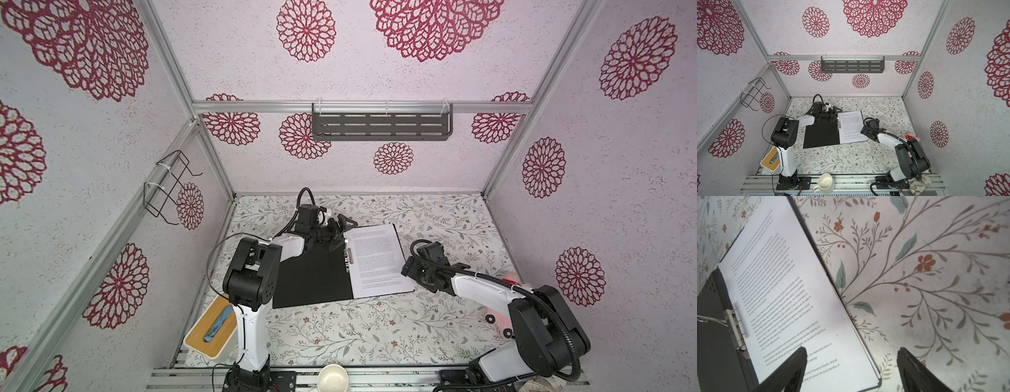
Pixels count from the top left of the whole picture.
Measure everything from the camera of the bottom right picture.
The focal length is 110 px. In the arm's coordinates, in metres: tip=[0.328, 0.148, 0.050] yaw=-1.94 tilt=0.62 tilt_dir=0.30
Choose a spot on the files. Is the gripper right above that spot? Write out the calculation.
Files: at (782, 297)
Where the gripper would land: (863, 339)
Offset right in the picture ≈ -0.129 m
Offset up in the picture ≈ 0.042 m
Picture right, in the arm's axes = (cos(yaw), sin(yaw)) = (cos(-1.94), sin(-1.94)) = (-0.361, -0.933)
Picture up, in the arm's axes = (-sin(yaw), cos(yaw)) = (0.933, -0.361)
Move = offset right * picture right + offset up * picture up = -0.129 * (-0.361, -0.933) + 0.042 * (0.933, -0.361) = (0.086, 0.105) m
Goal = tip + move = (0.328, 0.148) + (0.086, 0.105) = (0.414, 0.253) m
Length of the move = sqrt(0.086^2 + 0.105^2) = 0.136 m
Lined up (within 0.02 m)? 0.136 >= 0.02, so no
